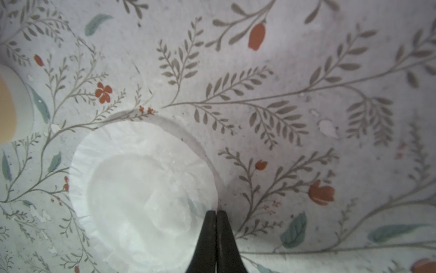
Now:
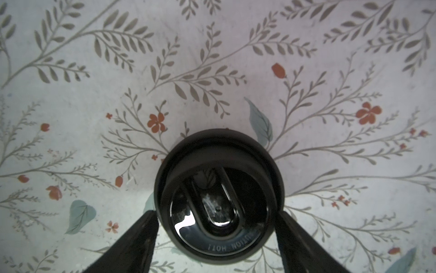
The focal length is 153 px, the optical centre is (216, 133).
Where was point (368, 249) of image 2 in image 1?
out of view
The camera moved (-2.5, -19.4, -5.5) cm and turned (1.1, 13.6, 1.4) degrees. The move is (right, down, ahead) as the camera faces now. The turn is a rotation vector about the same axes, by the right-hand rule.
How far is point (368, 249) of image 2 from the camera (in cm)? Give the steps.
Same point in image 1: out of view, so can't triangulate
Depth by eye ≈ 11.7 cm
